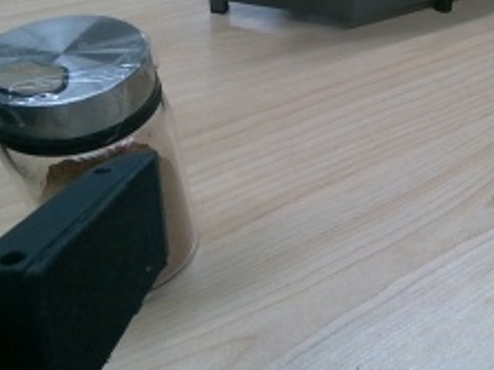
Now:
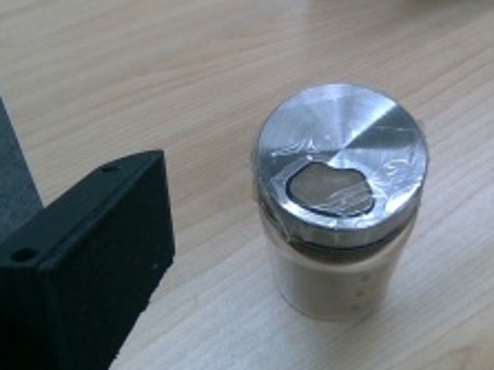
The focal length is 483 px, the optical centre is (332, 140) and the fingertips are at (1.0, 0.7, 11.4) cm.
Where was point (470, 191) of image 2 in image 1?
[302, 192]
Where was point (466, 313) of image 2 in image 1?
[261, 303]
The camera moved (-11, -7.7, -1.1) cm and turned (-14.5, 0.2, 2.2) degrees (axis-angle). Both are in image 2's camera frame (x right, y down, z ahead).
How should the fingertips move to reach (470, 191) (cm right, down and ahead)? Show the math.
In image 1: (302, 192)
Lens distortion: small
With the camera's turn undone = (302, 192) rotated by (14.5, -0.2, -2.2) degrees = (300, 70)
Disparity in x = 300 - 470 = -170 px
Pixels from centre = 300 - 332 = -32 px
Depth = (focal length * move right - pixels from centre * move ahead) / disparity = (483 * (-11) - (-32) * (-1.1)) / (-170) = (-5313 - 35.2) / (-170) = -5348.2 / (-170) = 31.5 cm
Right of the camera = (x - centre x) * depth / focal length = (470 - 332) * 31.5 / 483 = 9.0 cm
Down from the camera = (y - centre y) * depth / focal length = (191 - 140) * 31.5 / 483 = 3.3 cm
From the fingertips = (right, down, depth) - fingertips = (9.0, 3.3, 31.5) - (1.0, 0.7, 11.4) = (8.0, 2.6, 20.1) cm
Between the fingers? no
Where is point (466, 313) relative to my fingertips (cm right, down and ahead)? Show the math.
In image 1: (261, 303)
Lens distortion: small
With the camera's turn undone = (261, 303) rotated by (14.5, -0.2, -2.2) degrees = (267, 178)
Disparity in x = 267 - 466 = -199 px
Pixels from centre = 267 - 332 = -65 px
Depth = (focal length * move right - pixels from centre * move ahead) / disparity = (483 * (-11) - (-65) * (-1.1)) / (-199) = (-5313 - 71.5) / (-199) = -5384.5 / (-199) = 27.1 cm
Right of the camera = (x - centre x) * depth / focal length = (466 - 332) * 27.1 / 483 = 7.5 cm
Down from the camera = (y - centre y) * depth / focal length = (313 - 140) * 27.1 / 483 = 9.7 cm
From the fingertips = (right, down, depth) - fingertips = (7.5, 9.7, 27.1) - (1.0, 0.7, 11.4) = (6.5, 9.0, 15.7) cm
Between the fingers? no
